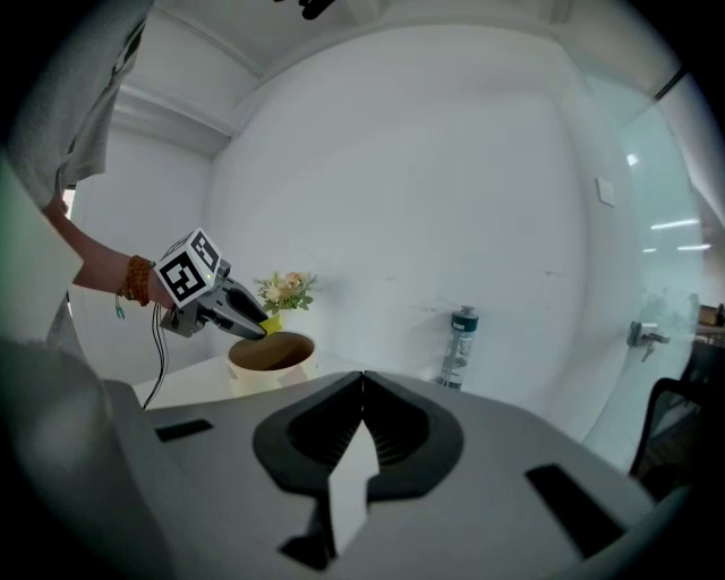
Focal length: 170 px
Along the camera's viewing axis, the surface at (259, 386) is 22.0 cm out.
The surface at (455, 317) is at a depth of 41.1 cm.
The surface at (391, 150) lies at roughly 48.0 cm from the camera.
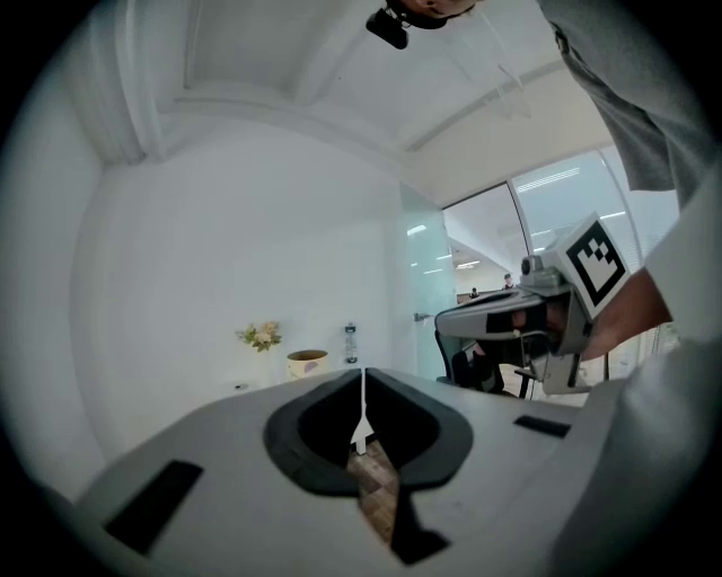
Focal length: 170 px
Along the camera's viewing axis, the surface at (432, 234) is 190.3 cm out.
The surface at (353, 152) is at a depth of 137.6 cm.
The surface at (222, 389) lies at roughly 60.0 cm from the camera.
